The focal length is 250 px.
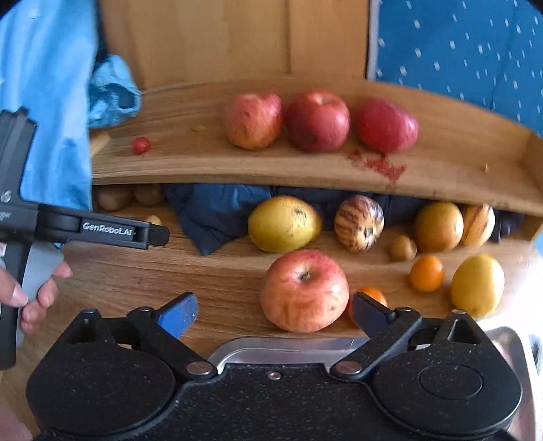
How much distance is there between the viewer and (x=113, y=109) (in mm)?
248

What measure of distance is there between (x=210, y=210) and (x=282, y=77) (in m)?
0.175

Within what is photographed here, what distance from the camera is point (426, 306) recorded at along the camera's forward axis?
7.92 inches

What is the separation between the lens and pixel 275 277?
179 millimetres

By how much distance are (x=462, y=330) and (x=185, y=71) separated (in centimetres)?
37.8

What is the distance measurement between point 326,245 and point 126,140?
326 millimetres

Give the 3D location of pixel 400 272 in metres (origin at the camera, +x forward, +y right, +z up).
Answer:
(0.231, 0.126, -0.039)

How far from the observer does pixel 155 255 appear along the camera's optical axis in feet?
0.843

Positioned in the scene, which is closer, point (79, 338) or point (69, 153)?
point (79, 338)

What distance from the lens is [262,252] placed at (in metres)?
0.257

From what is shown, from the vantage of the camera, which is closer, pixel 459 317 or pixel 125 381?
pixel 125 381

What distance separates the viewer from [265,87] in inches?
10.46

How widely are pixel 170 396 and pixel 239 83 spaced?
0.310 meters

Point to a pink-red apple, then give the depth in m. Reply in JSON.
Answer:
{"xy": [304, 291], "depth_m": 0.169}

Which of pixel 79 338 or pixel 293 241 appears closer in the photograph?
pixel 79 338

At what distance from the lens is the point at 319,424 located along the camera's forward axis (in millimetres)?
39

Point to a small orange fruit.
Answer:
(372, 295)

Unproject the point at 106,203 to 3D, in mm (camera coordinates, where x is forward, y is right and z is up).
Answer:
(295, -233, 41)

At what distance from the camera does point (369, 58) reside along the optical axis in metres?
0.232
